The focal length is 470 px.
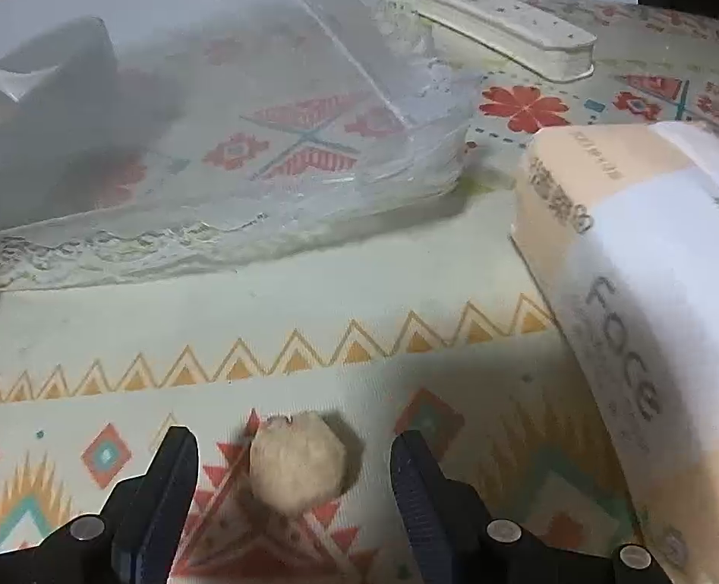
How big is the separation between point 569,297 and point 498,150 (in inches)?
4.30

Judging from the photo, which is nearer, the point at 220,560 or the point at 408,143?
the point at 220,560

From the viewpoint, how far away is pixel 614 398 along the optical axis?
0.116 m

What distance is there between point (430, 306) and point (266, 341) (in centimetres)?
6.0

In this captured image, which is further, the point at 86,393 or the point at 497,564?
the point at 86,393

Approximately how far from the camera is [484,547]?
0.239ft

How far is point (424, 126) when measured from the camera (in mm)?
151

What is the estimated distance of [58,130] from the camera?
162 millimetres

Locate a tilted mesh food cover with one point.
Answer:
(86, 114)

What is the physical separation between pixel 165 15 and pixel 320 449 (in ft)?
0.555

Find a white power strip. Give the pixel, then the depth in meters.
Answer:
[489,15], 0.267 meters

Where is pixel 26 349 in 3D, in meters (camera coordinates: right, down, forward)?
(-0.152, 0.025, 0.174)

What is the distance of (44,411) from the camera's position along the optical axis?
154 millimetres

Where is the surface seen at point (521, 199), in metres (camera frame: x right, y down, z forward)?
(0.056, -0.031, 0.150)

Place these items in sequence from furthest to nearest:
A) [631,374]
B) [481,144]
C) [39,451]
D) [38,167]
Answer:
[481,144], [38,167], [39,451], [631,374]

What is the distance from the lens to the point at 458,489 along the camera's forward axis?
0.090 meters

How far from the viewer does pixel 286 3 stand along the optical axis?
143 mm

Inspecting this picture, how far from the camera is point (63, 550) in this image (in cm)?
6.0

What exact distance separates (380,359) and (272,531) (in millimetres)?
66
